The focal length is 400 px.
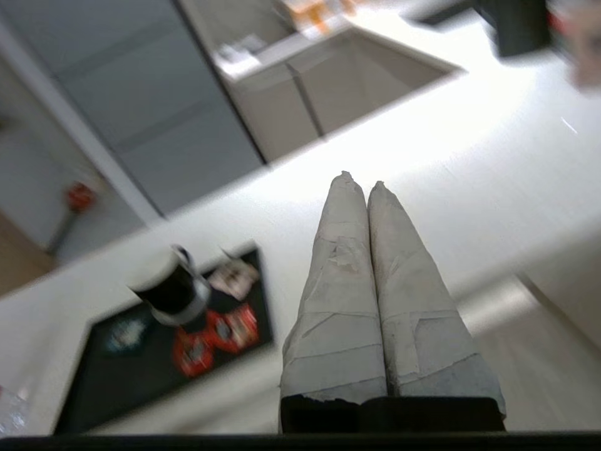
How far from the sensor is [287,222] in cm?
76.1

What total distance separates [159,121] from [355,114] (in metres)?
0.936

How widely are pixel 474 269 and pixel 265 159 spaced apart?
166.4 cm

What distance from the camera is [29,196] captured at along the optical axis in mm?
3020

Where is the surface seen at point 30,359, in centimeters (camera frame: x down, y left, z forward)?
(24.0, 48.2, 75.3)

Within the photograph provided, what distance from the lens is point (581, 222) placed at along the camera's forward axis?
492mm

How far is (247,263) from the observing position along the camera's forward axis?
0.714m

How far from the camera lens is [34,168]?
10.485 feet

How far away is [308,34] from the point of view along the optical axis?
1885 millimetres

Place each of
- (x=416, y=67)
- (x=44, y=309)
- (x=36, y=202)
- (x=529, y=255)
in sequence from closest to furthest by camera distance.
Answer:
1. (x=529, y=255)
2. (x=44, y=309)
3. (x=416, y=67)
4. (x=36, y=202)

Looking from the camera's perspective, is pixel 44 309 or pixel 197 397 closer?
pixel 197 397

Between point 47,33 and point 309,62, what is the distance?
1034mm

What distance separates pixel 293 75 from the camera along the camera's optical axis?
188.6cm

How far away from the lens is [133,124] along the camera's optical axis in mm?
1817

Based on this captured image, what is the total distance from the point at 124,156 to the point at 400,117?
1.418m

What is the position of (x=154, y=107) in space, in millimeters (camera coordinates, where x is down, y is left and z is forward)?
(-512, 631, 1800)

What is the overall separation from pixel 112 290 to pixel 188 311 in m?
0.243

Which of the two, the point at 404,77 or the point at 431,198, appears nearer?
the point at 431,198

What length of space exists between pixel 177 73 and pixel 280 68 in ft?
1.468

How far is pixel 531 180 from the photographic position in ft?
1.911

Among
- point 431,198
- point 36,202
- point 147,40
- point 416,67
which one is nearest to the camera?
point 431,198

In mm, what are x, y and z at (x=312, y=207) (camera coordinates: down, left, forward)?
(-33, -24, 761)
